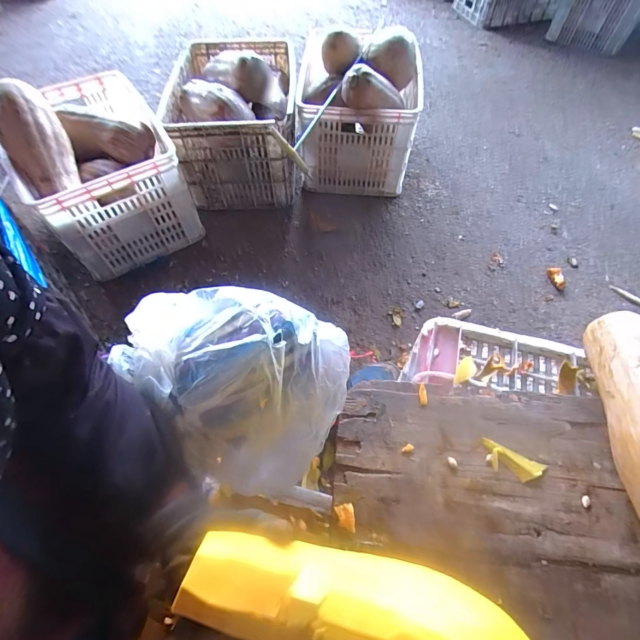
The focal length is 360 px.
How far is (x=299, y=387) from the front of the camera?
38.4 cm

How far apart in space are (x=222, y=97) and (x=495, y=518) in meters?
1.070

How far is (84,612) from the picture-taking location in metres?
0.317

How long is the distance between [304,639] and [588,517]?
344mm

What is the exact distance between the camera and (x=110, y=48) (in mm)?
1687

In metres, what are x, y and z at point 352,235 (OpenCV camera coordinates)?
(0.101, -0.261, 1.116)

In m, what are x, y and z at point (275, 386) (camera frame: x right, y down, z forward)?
(-0.046, 0.068, 0.369)

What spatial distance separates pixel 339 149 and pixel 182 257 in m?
0.566

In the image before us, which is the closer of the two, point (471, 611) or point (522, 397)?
point (471, 611)

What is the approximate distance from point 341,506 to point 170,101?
113.6 cm

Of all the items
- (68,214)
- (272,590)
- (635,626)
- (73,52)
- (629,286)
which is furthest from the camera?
(73,52)

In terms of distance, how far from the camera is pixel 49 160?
0.858 metres

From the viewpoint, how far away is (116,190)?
88.5cm

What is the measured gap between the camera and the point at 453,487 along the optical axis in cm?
42.1

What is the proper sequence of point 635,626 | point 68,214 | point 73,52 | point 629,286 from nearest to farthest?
point 635,626 < point 68,214 < point 629,286 < point 73,52

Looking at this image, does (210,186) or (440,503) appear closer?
(440,503)

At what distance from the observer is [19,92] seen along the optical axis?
83.9 centimetres

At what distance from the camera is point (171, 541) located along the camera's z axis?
32.9 centimetres

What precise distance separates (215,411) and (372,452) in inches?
7.73

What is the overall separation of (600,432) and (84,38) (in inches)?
97.72

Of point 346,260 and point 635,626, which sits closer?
point 635,626

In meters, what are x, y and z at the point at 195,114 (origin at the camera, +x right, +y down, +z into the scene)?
(-0.339, -0.562, 0.981)

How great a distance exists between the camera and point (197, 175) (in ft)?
3.441
